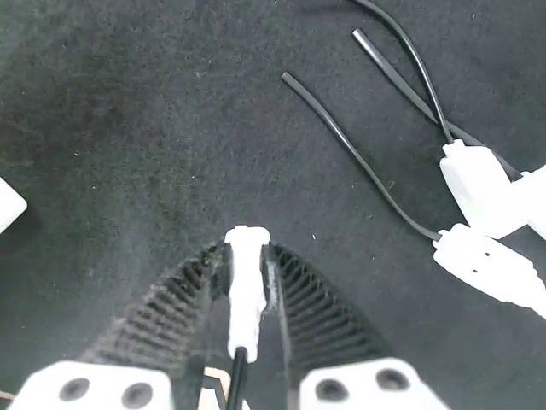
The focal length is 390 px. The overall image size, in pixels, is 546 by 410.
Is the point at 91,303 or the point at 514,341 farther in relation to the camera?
the point at 514,341

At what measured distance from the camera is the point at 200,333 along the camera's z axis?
90 millimetres

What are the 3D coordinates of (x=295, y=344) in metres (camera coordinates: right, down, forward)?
(0.006, 0.032, 0.087)

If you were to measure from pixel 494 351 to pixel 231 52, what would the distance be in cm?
25.1

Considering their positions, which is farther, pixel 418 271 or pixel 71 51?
pixel 418 271

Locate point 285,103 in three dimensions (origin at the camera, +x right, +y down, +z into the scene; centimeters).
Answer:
(0.9, -5.2, 21.2)

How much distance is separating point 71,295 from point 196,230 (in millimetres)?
84

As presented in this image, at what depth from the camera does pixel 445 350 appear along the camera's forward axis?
25.4 centimetres

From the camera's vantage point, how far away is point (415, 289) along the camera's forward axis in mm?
243

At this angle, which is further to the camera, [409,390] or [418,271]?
[418,271]

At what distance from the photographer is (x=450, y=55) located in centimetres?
21.2

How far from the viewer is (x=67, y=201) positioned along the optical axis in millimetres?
216

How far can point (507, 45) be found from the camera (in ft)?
0.698

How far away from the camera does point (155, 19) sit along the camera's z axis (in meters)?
0.198

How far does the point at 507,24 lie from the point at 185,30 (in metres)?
0.173

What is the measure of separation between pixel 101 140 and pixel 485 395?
11.63 inches

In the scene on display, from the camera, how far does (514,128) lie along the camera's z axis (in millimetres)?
223

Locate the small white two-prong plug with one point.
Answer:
(246, 295)
